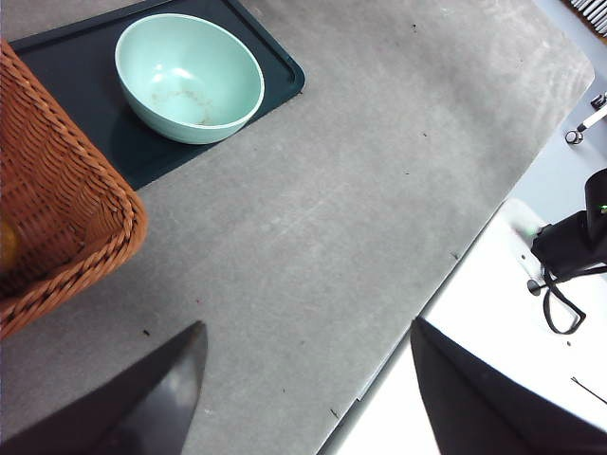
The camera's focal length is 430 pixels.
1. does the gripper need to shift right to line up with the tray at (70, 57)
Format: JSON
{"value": false}
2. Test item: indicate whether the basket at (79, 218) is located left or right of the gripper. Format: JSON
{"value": "left"}
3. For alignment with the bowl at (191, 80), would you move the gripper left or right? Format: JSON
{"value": "left"}
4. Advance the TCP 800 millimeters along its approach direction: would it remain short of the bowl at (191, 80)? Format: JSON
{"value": false}
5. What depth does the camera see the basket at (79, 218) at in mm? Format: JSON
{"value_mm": 311}
